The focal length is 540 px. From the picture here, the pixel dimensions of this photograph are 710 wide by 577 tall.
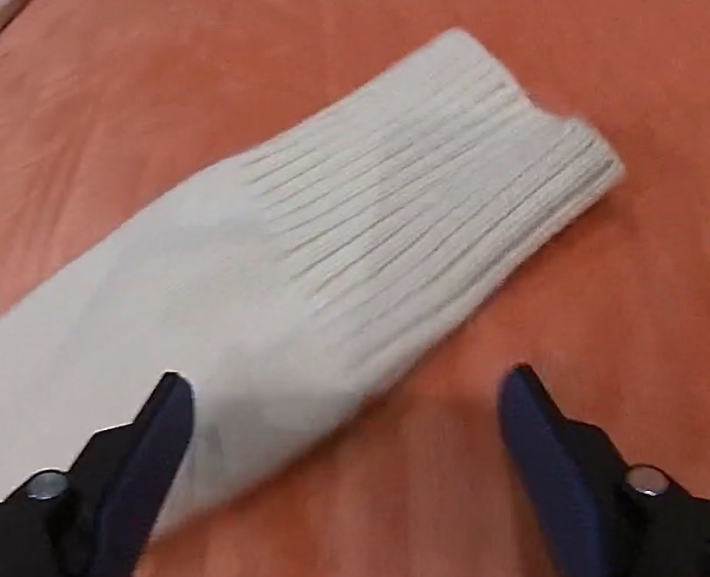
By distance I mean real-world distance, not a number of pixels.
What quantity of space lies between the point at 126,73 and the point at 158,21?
1.67 inches

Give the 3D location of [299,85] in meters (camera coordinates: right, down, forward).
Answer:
(-0.018, -0.065, 0.164)

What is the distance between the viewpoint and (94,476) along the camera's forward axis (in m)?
0.070

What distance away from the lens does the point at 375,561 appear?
3.58 inches

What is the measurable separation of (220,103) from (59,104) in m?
0.131

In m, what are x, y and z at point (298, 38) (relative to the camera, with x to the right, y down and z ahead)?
(-0.020, -0.091, 0.180)

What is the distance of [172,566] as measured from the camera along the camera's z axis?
102 millimetres

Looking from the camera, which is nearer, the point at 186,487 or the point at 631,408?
the point at 631,408

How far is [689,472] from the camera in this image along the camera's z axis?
0.253 ft

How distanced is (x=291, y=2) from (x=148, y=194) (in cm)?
10.2

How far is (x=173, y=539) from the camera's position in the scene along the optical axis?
106 mm

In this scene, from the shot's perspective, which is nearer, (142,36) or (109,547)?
(109,547)

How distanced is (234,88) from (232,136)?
2.6 centimetres

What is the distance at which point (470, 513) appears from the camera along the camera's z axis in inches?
3.53

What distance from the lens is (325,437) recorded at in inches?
4.22

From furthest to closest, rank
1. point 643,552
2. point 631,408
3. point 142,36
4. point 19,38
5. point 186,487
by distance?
point 19,38
point 142,36
point 186,487
point 631,408
point 643,552

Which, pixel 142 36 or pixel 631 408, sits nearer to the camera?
pixel 631 408

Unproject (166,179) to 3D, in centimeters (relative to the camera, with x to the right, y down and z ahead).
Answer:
(-6.2, -3.5, 16.5)

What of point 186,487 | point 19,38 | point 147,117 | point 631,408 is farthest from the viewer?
point 19,38

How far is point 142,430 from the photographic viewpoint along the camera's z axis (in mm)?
80

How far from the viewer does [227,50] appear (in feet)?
0.636

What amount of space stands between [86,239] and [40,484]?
0.123 m

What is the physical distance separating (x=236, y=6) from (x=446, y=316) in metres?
0.184
